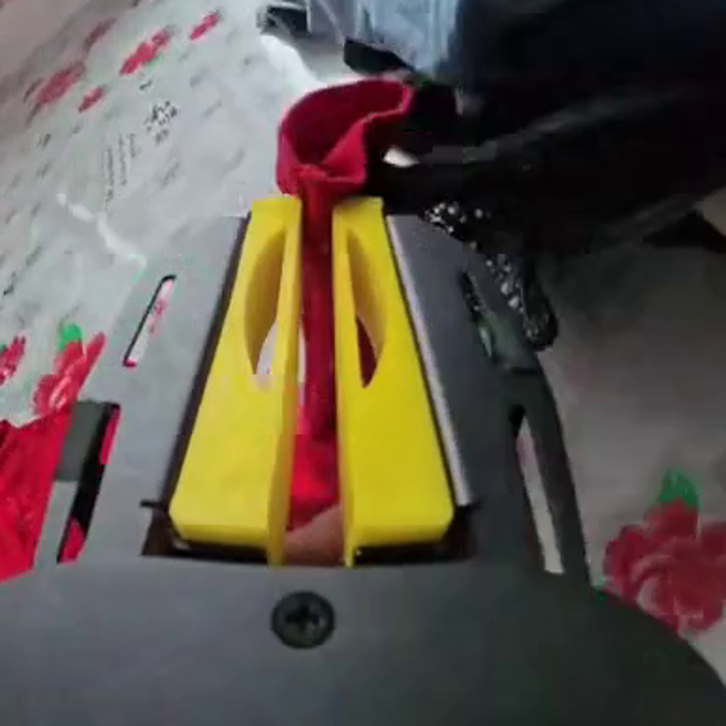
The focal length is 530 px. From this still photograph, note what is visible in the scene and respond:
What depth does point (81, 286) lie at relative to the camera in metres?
0.67

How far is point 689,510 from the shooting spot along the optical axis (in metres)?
0.30

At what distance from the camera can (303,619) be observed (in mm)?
58

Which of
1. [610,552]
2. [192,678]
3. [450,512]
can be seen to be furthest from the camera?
[610,552]

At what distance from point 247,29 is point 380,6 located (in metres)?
0.61

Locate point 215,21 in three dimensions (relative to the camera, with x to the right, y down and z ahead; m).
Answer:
(-0.292, -0.687, 0.892)

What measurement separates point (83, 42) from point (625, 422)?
1.75 meters

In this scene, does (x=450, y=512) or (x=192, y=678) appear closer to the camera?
(x=192, y=678)

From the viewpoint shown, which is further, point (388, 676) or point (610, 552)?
point (610, 552)

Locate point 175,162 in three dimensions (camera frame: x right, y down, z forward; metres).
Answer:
(-0.274, -0.286, 0.702)

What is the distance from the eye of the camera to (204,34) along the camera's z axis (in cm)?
88.6

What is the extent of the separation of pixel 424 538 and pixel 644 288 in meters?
0.36

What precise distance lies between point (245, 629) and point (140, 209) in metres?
0.74

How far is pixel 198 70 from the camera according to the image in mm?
822

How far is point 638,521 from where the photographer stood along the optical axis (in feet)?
1.02

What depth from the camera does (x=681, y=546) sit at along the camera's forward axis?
29.5 centimetres

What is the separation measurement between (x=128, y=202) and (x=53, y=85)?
2.982 feet

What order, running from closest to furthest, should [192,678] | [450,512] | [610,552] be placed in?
[192,678] < [450,512] < [610,552]

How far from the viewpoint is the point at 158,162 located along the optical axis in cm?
72.4

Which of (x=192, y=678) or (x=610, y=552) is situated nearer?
(x=192, y=678)

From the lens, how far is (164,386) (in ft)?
0.25

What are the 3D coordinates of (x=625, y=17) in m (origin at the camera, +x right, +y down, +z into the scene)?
(0.145, -0.164, 0.218)

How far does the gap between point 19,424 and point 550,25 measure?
70.6cm
